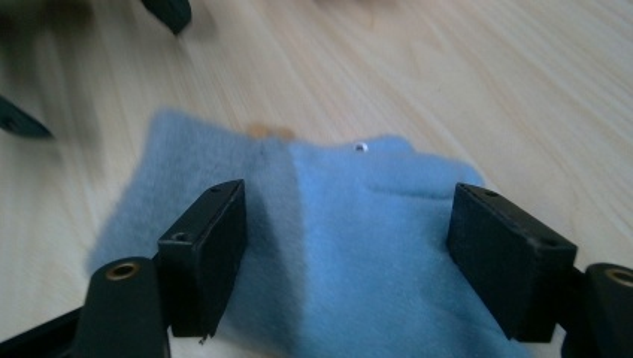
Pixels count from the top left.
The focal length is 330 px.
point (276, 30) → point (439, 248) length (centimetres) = 14.2
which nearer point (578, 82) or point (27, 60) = point (578, 82)
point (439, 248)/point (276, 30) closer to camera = point (439, 248)
